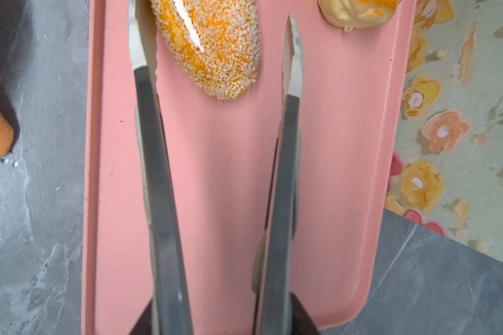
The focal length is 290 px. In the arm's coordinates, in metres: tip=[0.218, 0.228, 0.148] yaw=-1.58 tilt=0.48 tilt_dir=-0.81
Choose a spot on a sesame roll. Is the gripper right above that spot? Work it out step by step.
Sesame roll: at (203, 27)
Going straight down, the gripper lands at: (155, 187)
Gap right in the picture ≈ 0.020 m
Gap up in the picture ≈ 0.100 m
Picture right, in the arm's axes = (cos(yaw), sin(yaw)) = (cos(-1.58), sin(-1.58)) = (-0.009, -1.000)
Picture up, in the arm's axes = (-sin(yaw), cos(yaw)) = (1.000, -0.009)
Move = gap right × picture right + gap up × picture up = 0.020 × (-0.009, -1.000) + 0.100 × (1.000, -0.009) = (0.100, -0.021) m
Target = tip + move = (0.218, 0.228) + (0.100, -0.021) = (0.318, 0.207) m
Length of the move = √(0.100² + (-0.021)²) = 0.102 m
Lined up (within 0.02 m)? 0.102 ≥ 0.02, so no
